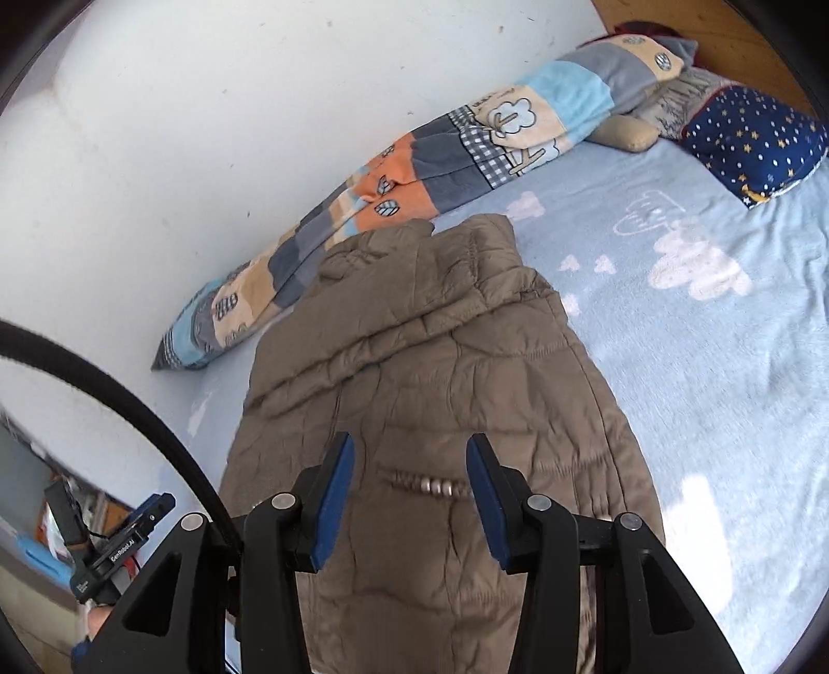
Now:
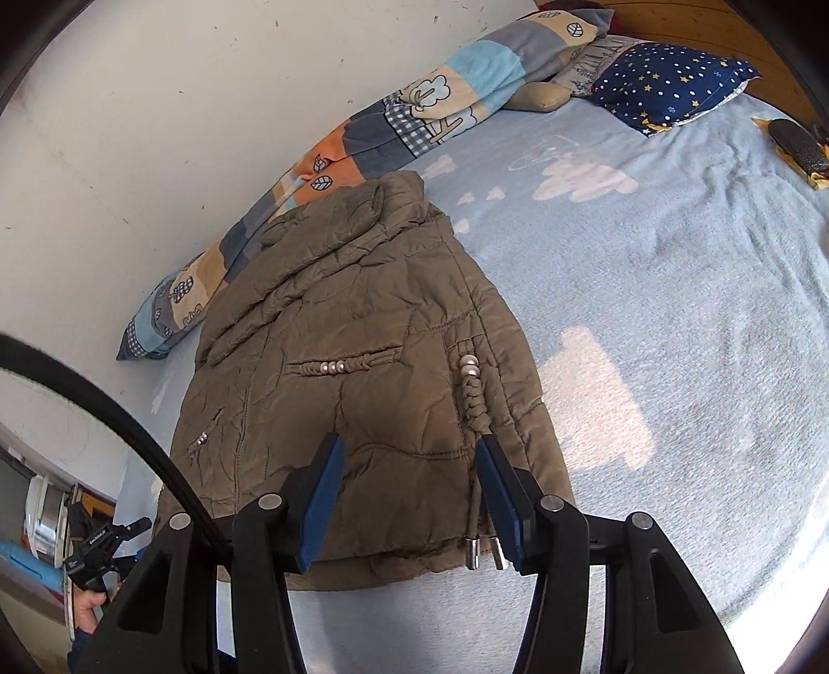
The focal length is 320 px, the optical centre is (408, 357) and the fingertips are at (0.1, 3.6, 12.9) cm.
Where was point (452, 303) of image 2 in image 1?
[586, 441]
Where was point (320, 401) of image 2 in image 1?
[424, 527]
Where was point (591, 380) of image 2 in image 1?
[700, 534]
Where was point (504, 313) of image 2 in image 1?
[641, 466]
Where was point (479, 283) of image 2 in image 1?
[616, 420]
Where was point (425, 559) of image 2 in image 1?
out of view
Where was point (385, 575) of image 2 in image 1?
out of view
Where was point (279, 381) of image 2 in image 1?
[364, 481]
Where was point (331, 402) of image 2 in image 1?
[440, 534]
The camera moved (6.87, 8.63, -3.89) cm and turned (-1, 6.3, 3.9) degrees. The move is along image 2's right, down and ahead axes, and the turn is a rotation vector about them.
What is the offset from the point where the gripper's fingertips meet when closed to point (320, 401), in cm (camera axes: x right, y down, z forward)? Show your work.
Match in image 1: (424, 527)
Lens distortion: too large to triangulate
Depth: about 24.9 cm
Right of the camera: about -7.1 cm
Down from the camera: about 3.5 cm
Offset = (right, down, depth) - fingertips = (-7.1, 3.5, 24.9) - (0.1, 3.6, 12.9) = (-7.2, -0.1, 12.0) cm
Between the fingers? no
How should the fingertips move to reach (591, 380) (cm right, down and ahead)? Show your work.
Match in image 1: (700, 534)
Lens distortion: too large to triangulate
Depth: about 17.6 cm
Right of the camera: about 11.5 cm
Down from the camera: about 1.4 cm
Offset = (right, down, depth) - fingertips = (11.5, 1.4, 17.6) - (0.1, 3.6, 12.9) = (11.4, -2.2, 4.7) cm
Between the fingers? no
